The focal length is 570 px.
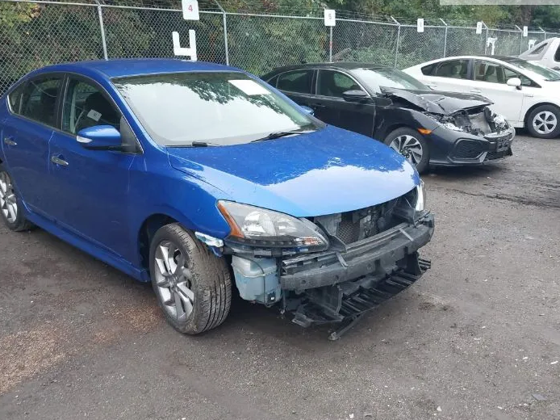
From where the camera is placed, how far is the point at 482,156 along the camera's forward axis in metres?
7.40

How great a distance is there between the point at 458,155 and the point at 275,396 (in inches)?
201

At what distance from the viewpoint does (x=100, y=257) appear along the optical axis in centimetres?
436

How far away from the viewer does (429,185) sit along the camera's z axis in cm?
741

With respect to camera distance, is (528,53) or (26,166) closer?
(26,166)

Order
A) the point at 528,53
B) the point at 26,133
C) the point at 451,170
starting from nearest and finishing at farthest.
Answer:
the point at 26,133, the point at 451,170, the point at 528,53

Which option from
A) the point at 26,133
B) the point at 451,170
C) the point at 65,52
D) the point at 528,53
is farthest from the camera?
the point at 528,53

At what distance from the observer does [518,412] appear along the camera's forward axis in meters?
2.91

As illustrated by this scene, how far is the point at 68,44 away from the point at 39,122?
6.29 metres

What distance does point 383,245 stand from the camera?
359 cm

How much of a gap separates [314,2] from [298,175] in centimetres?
1434

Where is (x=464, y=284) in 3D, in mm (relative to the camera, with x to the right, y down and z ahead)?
(1445, 585, 4425)

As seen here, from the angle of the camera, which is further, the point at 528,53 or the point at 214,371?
the point at 528,53

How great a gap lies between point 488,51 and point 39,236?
18.2m

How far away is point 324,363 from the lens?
340 cm

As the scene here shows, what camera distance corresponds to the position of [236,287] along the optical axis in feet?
11.7

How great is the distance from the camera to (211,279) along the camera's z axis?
11.3ft

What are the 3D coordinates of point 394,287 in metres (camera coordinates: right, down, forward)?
(0.76, 0.52, 3.77)

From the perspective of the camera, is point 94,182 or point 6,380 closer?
point 6,380

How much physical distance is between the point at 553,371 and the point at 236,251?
195 cm

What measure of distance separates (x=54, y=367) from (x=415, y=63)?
52.0ft

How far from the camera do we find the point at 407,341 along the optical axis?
142 inches

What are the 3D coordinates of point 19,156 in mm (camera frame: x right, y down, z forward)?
(-2318, -477, 5103)
